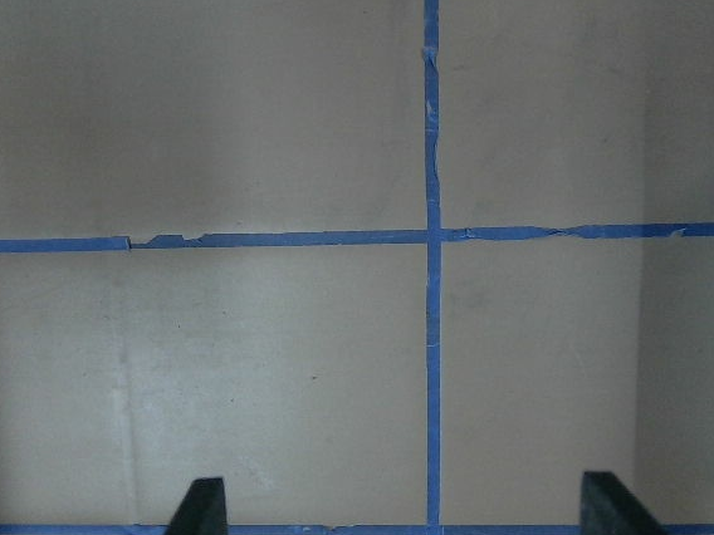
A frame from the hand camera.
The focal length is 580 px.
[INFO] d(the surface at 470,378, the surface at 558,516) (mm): 136
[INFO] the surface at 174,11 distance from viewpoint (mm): 424
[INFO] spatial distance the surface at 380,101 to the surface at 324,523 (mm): 337
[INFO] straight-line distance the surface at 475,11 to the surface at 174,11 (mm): 216
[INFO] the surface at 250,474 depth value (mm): 471
